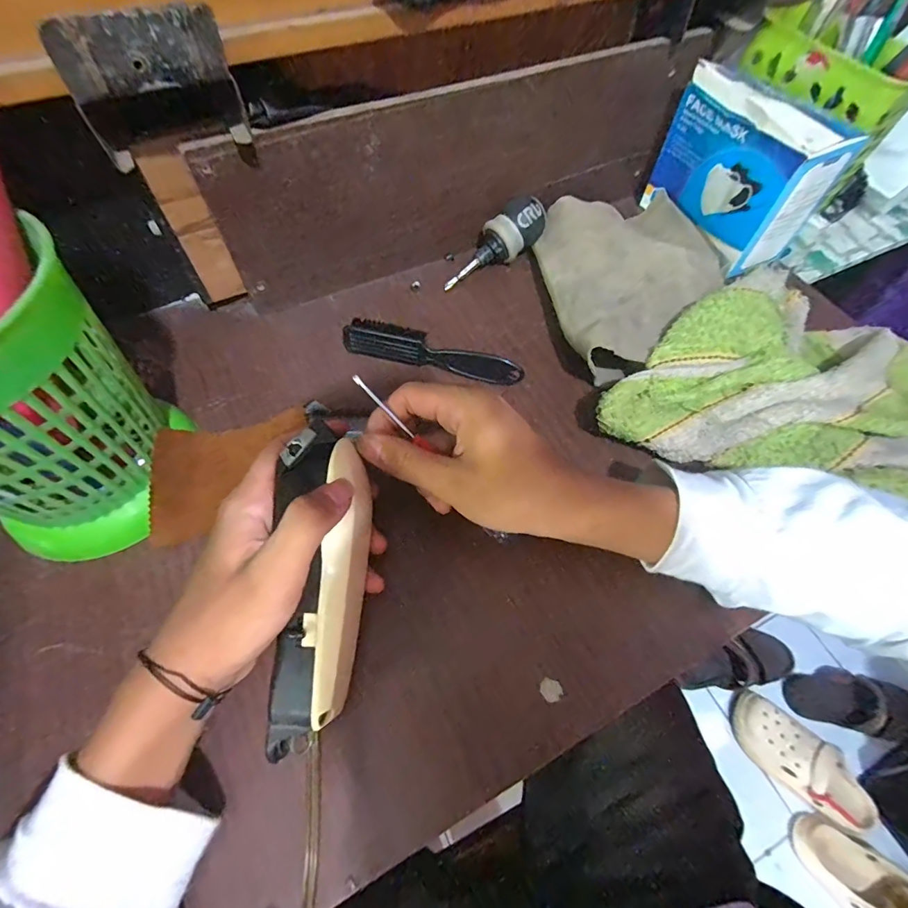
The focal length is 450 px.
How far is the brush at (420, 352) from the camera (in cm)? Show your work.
Edges: (343, 332), (524, 372)
Physical size across the view ≈ 14.4 cm
Size in pixels = √((524 − 343)² + (372 − 332)²) = 185 px
Depth = focal length × physical size ÷ size in pixels = 450 × 14.4 ÷ 185 = 35.0 cm
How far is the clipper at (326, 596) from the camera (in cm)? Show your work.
Edges: (324, 419), (313, 736)
Physical size across the view ≈ 16.0 cm
Size in pixels = √((324 − 313)² + (736 − 419)²) = 317 px
Depth = focal length × physical size ÷ size in pixels = 450 × 16.0 ÷ 317 = 22.7 cm
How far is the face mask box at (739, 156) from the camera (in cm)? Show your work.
Edges: (808, 108), (727, 276)
Physical size across the view ≈ 16.0 cm
Size in pixels = √((808 − 727)² + (276 − 108)²) = 187 px
Depth = focal length × physical size ÷ size in pixels = 450 × 16.0 ÷ 187 = 38.5 cm
